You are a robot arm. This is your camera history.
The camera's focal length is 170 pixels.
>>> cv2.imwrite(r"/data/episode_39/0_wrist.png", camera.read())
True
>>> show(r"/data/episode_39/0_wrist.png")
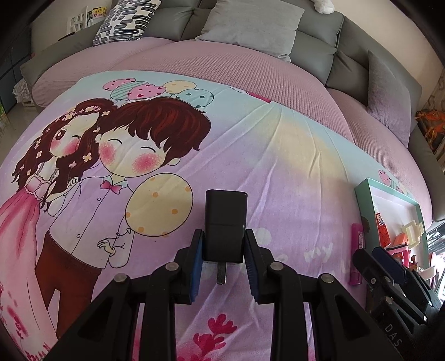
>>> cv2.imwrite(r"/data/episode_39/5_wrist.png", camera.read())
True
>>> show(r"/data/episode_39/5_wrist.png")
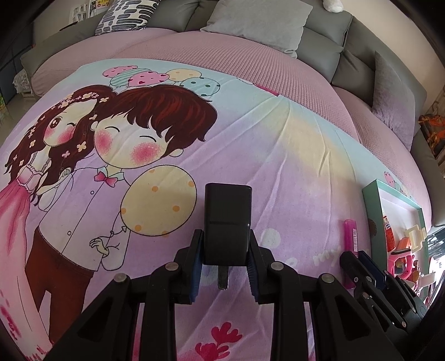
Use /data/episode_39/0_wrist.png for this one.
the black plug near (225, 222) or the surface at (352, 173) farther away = the surface at (352, 173)
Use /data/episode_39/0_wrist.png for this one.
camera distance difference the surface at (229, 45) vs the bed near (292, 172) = 287 millimeters
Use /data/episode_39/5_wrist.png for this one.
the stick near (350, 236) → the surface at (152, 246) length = 199 millimeters
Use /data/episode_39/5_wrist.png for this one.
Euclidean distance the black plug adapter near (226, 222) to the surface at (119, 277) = 66 millimeters
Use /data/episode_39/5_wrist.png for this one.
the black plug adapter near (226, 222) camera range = 97 millimeters
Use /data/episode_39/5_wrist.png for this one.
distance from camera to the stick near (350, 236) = 146 millimeters
